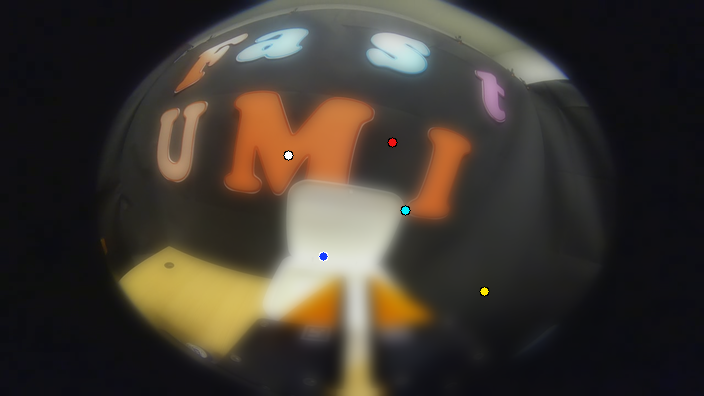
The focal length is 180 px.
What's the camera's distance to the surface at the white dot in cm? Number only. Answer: 39.4
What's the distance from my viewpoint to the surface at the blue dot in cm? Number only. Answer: 35.0
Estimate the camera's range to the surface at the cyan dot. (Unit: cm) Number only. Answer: 48.7
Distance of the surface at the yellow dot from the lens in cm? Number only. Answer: 46.3
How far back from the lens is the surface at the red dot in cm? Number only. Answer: 41.9
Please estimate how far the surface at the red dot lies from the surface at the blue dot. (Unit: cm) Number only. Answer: 35.0
